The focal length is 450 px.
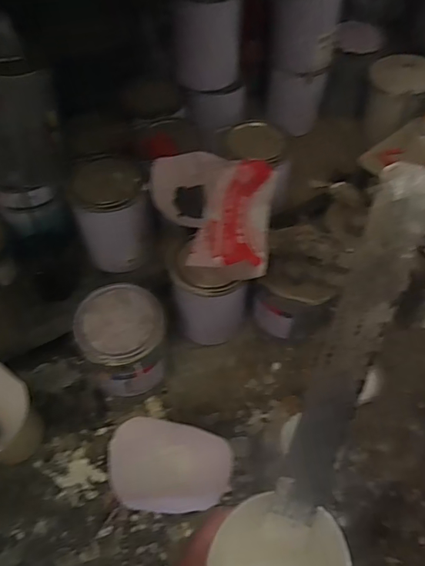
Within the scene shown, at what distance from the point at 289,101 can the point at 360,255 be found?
60.7cm

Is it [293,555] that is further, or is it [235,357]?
[235,357]

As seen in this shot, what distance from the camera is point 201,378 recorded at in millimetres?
634

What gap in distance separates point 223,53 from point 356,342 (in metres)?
0.538

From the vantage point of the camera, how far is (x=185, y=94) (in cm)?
73.3

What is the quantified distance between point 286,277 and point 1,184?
1.229 ft

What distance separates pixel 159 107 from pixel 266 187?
0.333 meters

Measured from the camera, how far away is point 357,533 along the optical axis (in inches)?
20.96

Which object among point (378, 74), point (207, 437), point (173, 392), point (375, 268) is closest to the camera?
point (375, 268)

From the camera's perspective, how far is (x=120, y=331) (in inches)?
20.74

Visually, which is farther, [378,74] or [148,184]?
[378,74]

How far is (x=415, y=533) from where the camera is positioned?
528 mm

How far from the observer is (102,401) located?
616 millimetres

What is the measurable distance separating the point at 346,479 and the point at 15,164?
1.857 feet

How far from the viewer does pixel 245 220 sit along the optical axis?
1.804 ft

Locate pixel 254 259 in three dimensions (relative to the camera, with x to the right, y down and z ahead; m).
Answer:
(0.047, -0.026, 0.509)

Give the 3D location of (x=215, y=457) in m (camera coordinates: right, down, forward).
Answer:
(0.004, 0.185, 0.478)

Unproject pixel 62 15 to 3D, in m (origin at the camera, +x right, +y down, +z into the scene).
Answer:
(-0.232, -0.415, 0.703)

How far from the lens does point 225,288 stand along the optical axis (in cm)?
56.1

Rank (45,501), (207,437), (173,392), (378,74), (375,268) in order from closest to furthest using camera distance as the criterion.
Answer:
1. (375,268)
2. (207,437)
3. (45,501)
4. (173,392)
5. (378,74)

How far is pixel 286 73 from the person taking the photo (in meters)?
0.770

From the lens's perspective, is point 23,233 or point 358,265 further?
point 23,233

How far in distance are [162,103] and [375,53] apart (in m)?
0.375
